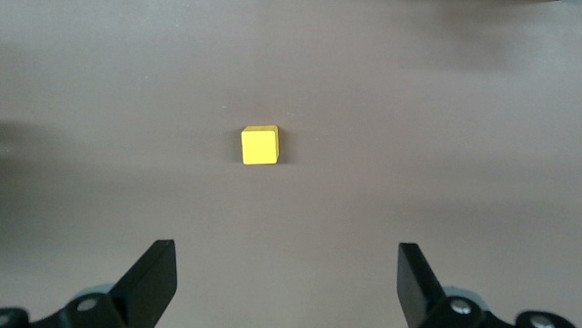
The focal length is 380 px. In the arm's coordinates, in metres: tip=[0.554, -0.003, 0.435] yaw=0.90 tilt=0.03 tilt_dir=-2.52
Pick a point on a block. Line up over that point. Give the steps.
Block: at (259, 139)
Going straight down, the gripper lands at: (315, 122)
Error right in the picture ~ -0.079 m
Error up in the picture ~ -0.017 m
Picture right, in the arm's axes = (cos(yaw), sin(yaw)) = (cos(0.90), sin(0.90)) = (0.622, 0.783)
Picture up, in the arm's axes = (-sin(yaw), cos(yaw)) = (-0.783, 0.622)
Move = error right * picture right + error up * picture up = -0.079 * (0.622, 0.783) + (-0.017) * (-0.783, 0.622) = (-0.036, -0.072) m
Target = tip + move = (0.554, -0.003) + (-0.036, -0.072) = (0.518, -0.075) m
Distance to move = sqrt((-0.036)**2 + (-0.072)**2) = 0.080 m
Lined up to begin with (within 0.02 m)? 0.080 >= 0.02, so no
